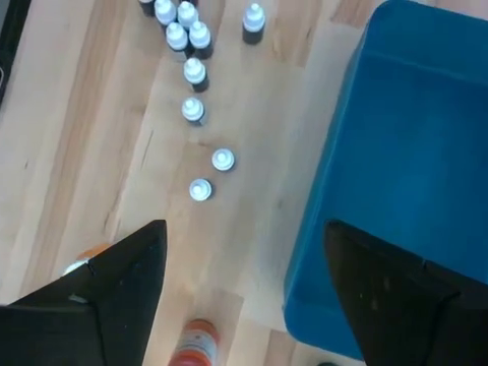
**Question:** Using the usual image convention with the origin at the top-left corner, which has a smaller row index: the small bottle near (x=198, y=32) or the orange-topped bottle near (x=196, y=350)?
**Answer:** The small bottle

**Question:** If you pan a magnifier upward starting at the photo's bottom edge, which of the small bottle near (x=198, y=32) or the orange-topped bottle near (x=196, y=350) does it pass over first?
**Answer:** The orange-topped bottle

